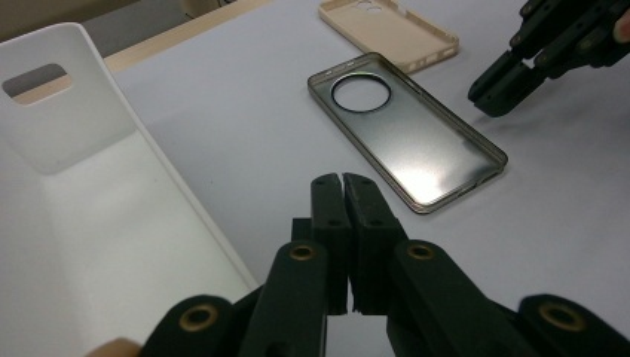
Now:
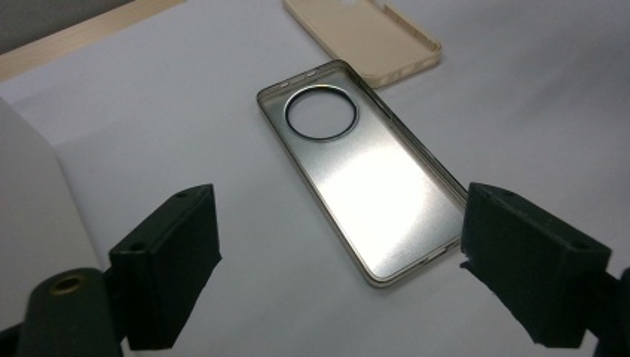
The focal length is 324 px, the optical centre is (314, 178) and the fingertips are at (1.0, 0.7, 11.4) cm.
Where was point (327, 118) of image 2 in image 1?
[366, 97]
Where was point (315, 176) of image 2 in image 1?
[363, 137]
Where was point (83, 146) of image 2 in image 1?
[165, 126]
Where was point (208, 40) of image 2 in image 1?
[259, 45]
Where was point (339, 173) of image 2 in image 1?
[382, 135]
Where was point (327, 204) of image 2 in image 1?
[376, 155]
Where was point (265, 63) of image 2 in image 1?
[309, 58]
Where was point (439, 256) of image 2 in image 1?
[470, 190]
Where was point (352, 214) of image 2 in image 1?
[396, 163]
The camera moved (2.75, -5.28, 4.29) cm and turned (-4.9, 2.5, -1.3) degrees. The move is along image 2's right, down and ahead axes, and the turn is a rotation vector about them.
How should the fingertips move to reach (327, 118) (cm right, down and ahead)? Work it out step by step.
Match in image 1: (366, 97)
Lens distortion: small
With the camera's turn undone = (366, 97) rotated by (4.9, -2.5, 1.3) degrees = (355, 69)
Parallax in y = 69 − 118 = -49 px
Pixels from centre = 69 − 178 = -109 px
Depth = (focal length × move down − pixels from centre × move ahead) ÷ parallax = (324 × (-5.28) − (-109) × 4.29) ÷ (-49) = (-1710.72 − (-467.61)) ÷ (-49) = -1243.11 ÷ (-49) = 25.4 cm
Right of the camera = (x − centre x) × depth ÷ focal length = (327 − 314) × 25.4 ÷ 324 = 1.0 cm
Down from the camera = (y − centre y) × depth ÷ focal length = (118 − 178) × 25.4 ÷ 324 = -4.7 cm
Offset = (right, down, depth) − fingertips = (1.0, -4.7, 25.4) − (1.0, 0.7, 11.4) = (0.0, -5.4, 14.0) cm
Would closing now pinch that exact spot? no
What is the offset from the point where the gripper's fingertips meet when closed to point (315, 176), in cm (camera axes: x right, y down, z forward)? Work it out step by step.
Match in image 1: (363, 137)
Lens distortion: small
With the camera's turn undone = (363, 137) rotated by (4.9, -2.5, 1.3) degrees = (350, 110)
Parallax in y = 110 − 176 = -66 px
Pixels from centre = 110 − 178 = -68 px
Depth = (focal length × move down − pixels from centre × move ahead) ÷ parallax = (324 × (-5.28) − (-68) × 4.29) ÷ (-66) = (-1710.72 − (-291.72)) ÷ (-66) = -1419 ÷ (-66) = 21.5 cm
Right of the camera = (x − centre x) × depth ÷ focal length = (315 − 314) × 21.5 ÷ 324 = 0.1 cm
Down from the camera = (y − centre y) × depth ÷ focal length = (176 − 178) × 21.5 ÷ 324 = -0.1 cm
Offset = (right, down, depth) − fingertips = (0.1, -0.1, 21.5) − (1.0, 0.7, 11.4) = (-0.9, -0.8, 10.1) cm
Would closing now pinch that exact spot? no
